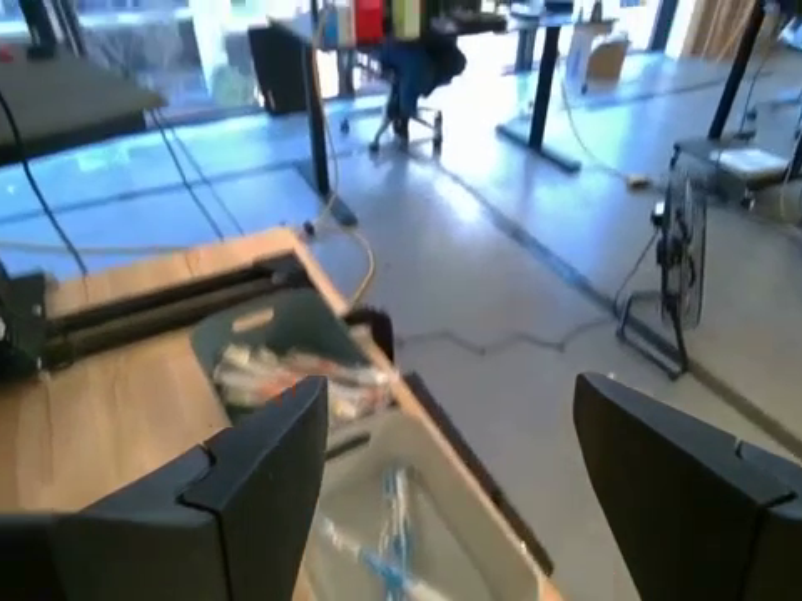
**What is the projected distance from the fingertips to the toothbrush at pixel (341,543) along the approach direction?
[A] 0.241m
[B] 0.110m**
A

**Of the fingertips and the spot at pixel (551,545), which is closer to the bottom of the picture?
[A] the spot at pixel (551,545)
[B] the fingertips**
A

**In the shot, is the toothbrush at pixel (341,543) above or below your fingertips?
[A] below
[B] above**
A

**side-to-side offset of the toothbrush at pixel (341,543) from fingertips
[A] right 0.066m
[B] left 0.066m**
B

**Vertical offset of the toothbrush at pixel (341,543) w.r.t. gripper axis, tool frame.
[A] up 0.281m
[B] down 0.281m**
B

